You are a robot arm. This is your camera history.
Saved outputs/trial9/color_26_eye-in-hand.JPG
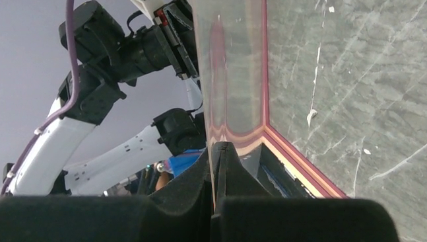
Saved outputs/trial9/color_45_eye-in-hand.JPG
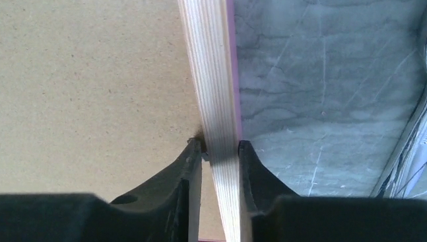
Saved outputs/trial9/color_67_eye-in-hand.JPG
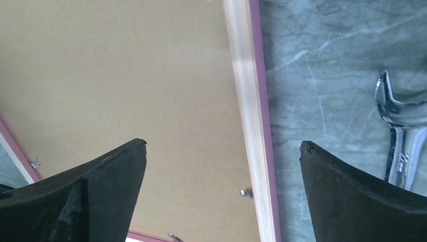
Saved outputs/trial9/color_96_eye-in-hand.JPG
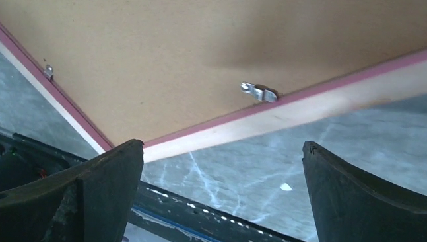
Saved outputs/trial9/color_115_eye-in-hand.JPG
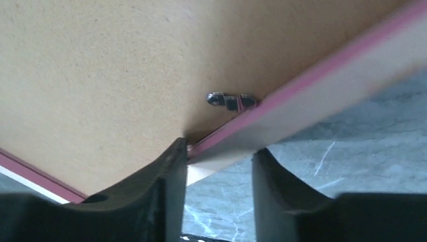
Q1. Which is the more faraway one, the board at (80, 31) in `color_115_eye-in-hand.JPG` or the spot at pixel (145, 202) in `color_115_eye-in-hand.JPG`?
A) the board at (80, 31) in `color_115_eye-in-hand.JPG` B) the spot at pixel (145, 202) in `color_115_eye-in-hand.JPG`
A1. A)

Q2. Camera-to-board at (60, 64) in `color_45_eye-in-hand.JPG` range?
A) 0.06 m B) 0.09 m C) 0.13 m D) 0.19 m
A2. C)

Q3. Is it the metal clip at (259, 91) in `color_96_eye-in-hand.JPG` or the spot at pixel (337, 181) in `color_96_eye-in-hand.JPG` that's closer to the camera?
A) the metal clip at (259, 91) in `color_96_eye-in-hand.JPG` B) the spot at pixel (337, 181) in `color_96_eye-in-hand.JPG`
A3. B)

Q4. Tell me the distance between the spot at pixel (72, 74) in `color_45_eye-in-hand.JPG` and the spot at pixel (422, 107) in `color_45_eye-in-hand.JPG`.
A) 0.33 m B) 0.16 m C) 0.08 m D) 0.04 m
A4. B)

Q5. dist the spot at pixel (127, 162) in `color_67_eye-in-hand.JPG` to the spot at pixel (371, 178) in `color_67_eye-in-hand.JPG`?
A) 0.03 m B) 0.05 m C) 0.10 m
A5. C)

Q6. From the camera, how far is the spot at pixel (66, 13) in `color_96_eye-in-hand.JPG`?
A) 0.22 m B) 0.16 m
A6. A)

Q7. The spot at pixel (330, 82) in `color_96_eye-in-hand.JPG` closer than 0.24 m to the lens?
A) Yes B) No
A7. A)

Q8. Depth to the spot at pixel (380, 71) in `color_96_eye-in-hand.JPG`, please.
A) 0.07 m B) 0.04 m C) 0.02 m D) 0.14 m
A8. D)

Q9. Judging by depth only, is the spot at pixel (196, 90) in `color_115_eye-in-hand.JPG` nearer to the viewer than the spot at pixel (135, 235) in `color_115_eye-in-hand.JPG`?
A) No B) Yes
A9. A)

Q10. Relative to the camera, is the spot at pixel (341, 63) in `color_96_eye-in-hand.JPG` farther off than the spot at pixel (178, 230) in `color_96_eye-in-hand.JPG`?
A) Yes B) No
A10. B)

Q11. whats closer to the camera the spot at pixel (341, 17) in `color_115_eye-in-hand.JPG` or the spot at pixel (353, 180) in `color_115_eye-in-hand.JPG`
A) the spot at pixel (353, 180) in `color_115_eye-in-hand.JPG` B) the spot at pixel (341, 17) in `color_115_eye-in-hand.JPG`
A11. B)

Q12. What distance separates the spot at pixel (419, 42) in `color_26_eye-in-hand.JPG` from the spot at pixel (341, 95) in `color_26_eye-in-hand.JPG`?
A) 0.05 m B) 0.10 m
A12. B)

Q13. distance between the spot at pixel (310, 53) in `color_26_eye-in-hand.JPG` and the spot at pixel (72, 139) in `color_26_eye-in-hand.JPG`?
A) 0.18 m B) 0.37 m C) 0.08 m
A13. B)

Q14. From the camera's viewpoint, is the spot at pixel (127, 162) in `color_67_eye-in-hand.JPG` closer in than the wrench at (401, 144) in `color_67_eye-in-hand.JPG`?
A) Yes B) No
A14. A)

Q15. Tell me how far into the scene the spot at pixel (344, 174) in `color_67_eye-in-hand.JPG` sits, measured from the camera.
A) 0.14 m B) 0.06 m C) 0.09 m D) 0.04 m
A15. C)

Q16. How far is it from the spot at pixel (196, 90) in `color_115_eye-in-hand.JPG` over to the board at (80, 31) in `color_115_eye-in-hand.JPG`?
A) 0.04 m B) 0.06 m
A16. B)

